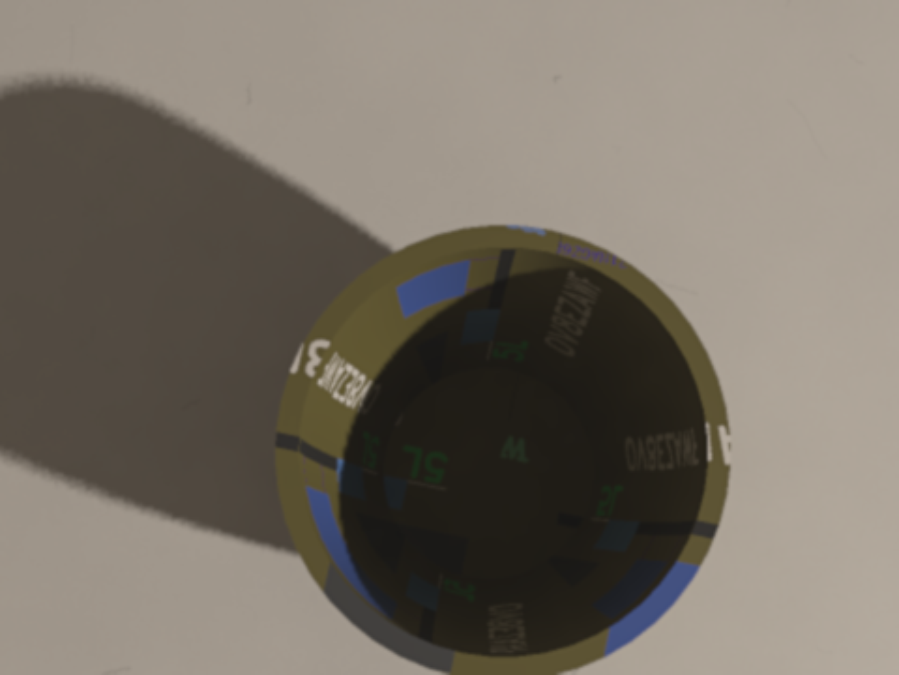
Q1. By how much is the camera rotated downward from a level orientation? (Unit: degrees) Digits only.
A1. 82

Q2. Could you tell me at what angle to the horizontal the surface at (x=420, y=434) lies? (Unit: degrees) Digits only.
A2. 0

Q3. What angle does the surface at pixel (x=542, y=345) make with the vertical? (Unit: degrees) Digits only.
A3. 16

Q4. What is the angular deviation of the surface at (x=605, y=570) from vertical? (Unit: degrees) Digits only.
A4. 12

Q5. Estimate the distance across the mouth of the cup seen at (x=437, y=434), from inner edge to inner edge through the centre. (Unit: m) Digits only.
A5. 0.063

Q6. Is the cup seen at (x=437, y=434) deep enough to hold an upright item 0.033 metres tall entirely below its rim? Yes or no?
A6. Yes.

